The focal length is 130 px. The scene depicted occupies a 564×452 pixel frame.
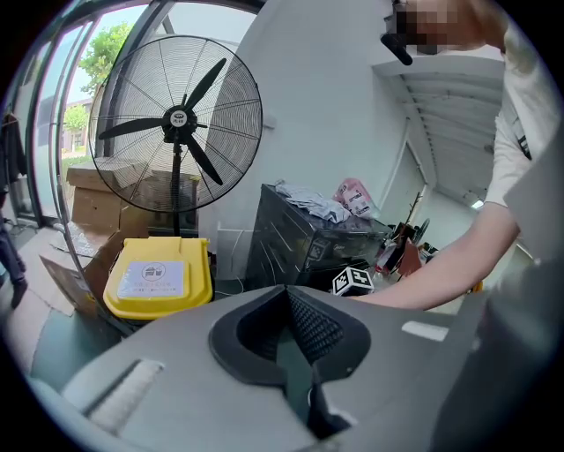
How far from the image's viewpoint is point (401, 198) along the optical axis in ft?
8.34

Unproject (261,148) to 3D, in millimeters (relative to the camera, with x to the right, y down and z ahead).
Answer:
(-154, -502, 829)

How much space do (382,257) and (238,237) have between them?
66.75 inches

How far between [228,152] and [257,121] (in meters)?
0.21

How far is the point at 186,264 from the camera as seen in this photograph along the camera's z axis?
1.383ft

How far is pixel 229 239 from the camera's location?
2.709 ft

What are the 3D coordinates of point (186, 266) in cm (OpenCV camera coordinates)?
(-36.0, 16.1, 41.4)

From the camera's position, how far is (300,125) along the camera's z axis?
847 mm

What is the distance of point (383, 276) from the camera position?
207.9 cm

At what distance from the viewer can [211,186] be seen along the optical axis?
1.954 feet

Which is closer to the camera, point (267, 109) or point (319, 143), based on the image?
point (267, 109)

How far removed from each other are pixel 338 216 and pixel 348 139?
3.635ft

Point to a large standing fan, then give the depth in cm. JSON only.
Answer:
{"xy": [180, 120], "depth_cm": 33.4}

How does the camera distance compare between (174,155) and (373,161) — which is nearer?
(174,155)

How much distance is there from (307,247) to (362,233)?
21.6 centimetres

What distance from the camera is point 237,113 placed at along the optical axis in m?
0.51

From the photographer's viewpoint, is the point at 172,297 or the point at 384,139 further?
the point at 384,139

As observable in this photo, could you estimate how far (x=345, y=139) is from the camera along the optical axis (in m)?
1.04
